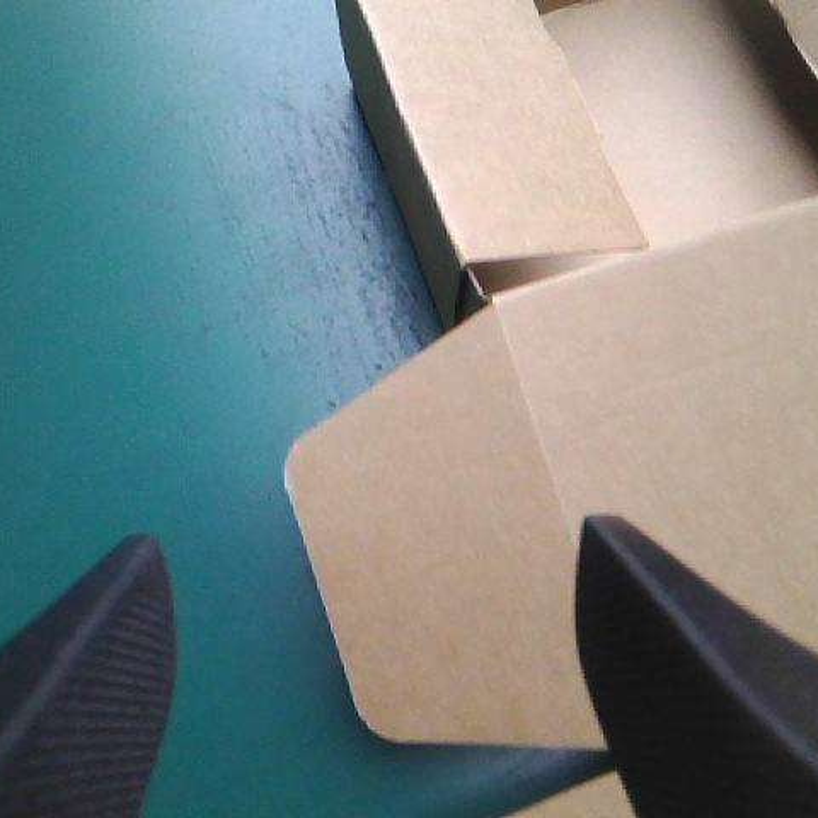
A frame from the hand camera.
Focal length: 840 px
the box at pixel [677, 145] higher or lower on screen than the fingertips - Higher
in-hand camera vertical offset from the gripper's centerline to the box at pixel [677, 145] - 2.3 cm up
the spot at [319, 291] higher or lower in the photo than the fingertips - Higher
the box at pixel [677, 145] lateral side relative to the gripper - Right
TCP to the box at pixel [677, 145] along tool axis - 35.4 cm
